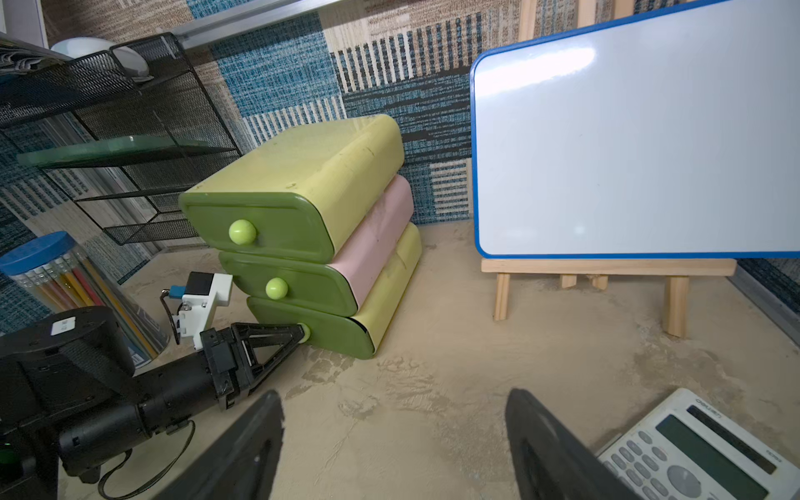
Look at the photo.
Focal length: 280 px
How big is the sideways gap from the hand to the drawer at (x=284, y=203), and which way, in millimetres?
Left 100 mm
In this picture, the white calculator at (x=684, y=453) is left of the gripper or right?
Right
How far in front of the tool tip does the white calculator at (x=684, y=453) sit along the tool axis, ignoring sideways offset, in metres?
0.073 m
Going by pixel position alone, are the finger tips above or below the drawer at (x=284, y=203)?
Below
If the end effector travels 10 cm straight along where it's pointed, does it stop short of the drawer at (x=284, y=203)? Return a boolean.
True
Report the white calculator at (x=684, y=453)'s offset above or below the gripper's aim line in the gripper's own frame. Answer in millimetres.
Down 153 mm
